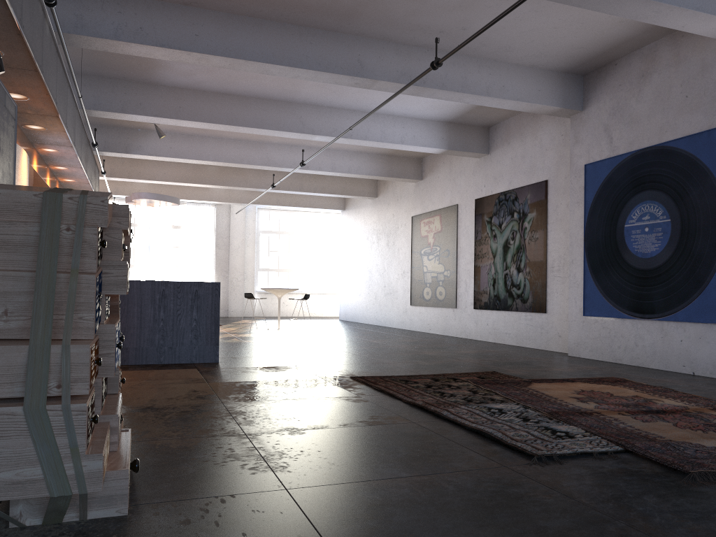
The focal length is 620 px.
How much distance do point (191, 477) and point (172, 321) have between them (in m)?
4.70

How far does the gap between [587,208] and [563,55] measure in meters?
2.06

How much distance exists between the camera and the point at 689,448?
3380mm

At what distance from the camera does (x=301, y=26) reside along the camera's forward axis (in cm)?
724

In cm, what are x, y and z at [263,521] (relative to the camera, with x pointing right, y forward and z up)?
(-45, 229, -89)

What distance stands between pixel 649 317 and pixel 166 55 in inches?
252

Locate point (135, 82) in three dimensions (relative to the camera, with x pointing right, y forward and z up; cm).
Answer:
(-372, 926, 299)

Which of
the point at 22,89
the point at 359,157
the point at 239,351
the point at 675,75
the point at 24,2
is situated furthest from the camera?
the point at 359,157

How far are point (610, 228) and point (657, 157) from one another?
1101mm

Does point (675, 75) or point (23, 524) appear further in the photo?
point (675, 75)

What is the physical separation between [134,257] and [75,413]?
1921 centimetres

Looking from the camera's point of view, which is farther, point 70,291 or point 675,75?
point 675,75

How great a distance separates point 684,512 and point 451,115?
9.15 m

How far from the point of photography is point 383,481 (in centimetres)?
280

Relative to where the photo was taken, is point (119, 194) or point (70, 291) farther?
point (119, 194)

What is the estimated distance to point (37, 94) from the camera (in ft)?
19.5

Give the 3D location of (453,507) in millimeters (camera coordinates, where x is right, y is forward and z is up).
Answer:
(276, 2467, -900)

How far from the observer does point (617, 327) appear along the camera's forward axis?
8018 mm

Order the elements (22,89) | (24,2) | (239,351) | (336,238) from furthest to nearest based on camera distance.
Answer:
(336,238)
(239,351)
(22,89)
(24,2)

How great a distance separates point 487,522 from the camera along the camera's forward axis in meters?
2.31

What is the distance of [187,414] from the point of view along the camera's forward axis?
4.24 meters

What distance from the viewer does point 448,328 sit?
12848 mm

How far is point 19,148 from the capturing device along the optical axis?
6867 mm
